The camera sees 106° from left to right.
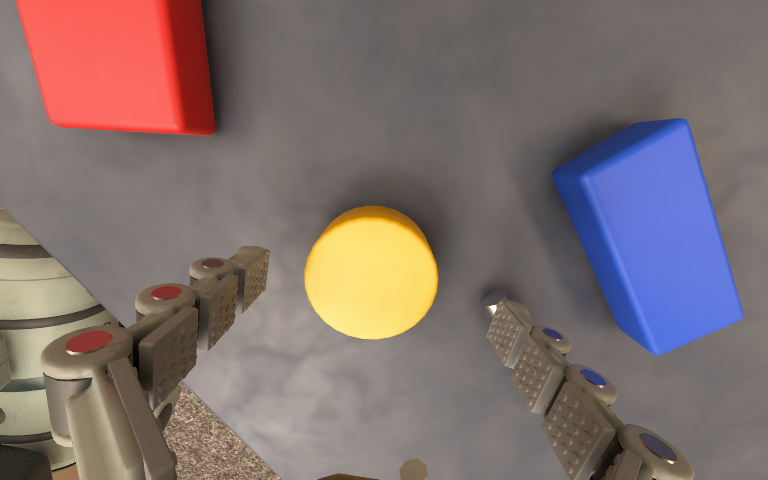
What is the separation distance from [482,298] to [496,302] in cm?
1.1

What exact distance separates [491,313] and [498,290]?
0.015m

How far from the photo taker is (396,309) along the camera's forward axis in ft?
0.504

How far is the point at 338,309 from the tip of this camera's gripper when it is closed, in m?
0.026

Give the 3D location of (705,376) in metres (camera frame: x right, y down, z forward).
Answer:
(0.225, 0.096, 0.203)

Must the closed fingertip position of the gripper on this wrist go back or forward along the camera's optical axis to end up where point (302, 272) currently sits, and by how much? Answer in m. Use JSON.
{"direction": "forward", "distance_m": 0.033}

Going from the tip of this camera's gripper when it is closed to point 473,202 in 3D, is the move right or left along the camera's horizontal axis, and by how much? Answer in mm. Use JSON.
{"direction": "right", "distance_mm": 52}

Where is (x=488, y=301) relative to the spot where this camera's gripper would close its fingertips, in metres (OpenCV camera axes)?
(0.063, 0.010, 0.027)

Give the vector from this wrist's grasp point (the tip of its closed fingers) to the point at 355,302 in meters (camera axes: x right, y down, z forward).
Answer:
(-0.015, 0.006, 0.005)

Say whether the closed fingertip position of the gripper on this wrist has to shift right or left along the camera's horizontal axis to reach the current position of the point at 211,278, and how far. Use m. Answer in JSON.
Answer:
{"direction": "left", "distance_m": 0.062}

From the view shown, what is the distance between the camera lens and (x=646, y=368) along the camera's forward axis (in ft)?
0.659

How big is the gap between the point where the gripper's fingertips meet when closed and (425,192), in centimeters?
6.2

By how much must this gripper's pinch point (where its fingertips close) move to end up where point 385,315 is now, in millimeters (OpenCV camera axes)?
(1, 13, 7)

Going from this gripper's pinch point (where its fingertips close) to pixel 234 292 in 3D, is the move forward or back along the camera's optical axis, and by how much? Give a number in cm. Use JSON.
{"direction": "back", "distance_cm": 3.7}

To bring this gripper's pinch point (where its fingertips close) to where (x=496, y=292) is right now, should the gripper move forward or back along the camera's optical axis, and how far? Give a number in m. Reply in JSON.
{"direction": "forward", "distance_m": 0.030}

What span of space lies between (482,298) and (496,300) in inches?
0.41

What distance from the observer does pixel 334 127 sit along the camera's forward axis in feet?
0.508

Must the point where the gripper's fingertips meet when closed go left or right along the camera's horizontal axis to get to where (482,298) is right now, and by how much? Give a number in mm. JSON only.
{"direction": "right", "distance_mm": 62}

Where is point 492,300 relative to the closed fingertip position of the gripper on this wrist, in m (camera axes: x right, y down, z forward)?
(0.065, 0.009, 0.026)

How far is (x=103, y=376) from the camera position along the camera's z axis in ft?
0.200
